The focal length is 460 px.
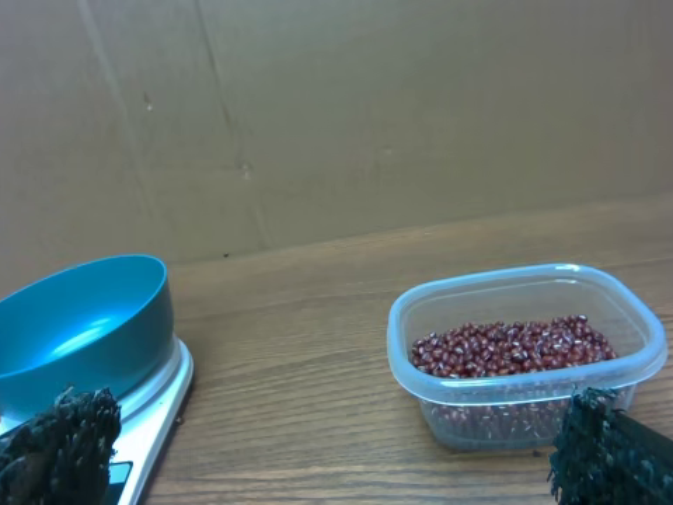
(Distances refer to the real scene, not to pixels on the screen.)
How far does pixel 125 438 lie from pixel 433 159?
0.45m

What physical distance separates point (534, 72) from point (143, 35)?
464mm

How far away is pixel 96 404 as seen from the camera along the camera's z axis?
0.287 ft

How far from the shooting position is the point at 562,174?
580 millimetres

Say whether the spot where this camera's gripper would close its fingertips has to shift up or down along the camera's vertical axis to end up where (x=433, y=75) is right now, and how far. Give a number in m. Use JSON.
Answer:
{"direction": "up", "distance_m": 0.245}

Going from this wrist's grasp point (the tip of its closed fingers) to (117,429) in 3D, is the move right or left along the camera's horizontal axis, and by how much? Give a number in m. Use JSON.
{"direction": "left", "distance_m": 0.048}

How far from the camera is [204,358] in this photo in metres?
0.45

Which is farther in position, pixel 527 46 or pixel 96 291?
pixel 527 46

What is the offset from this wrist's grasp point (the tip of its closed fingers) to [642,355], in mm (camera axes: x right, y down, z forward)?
(162, 21, 144)

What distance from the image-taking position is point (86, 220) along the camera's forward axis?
655mm

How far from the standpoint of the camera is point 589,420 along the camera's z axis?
0.277 feet

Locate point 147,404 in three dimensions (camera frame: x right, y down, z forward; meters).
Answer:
(-0.147, 0.119, 0.356)

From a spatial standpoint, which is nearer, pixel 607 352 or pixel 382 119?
pixel 607 352

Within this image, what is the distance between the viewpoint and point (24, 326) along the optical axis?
16.11 inches

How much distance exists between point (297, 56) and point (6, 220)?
489mm

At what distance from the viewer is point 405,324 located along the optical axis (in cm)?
32.7

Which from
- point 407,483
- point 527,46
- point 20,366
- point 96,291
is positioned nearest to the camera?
point 407,483

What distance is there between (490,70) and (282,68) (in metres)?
0.25

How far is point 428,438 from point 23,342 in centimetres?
35.7

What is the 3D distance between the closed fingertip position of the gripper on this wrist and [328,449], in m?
0.25

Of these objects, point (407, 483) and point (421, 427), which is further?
point (421, 427)

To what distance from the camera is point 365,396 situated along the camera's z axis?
14.10 inches

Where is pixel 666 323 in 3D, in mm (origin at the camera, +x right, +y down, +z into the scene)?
(267, 57, 362)

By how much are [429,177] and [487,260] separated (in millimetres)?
145

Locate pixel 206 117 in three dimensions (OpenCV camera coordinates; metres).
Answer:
(-0.164, -0.172, 0.577)

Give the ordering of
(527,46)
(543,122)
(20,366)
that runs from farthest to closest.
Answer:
(543,122), (527,46), (20,366)

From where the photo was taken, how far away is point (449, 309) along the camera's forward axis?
0.34 metres
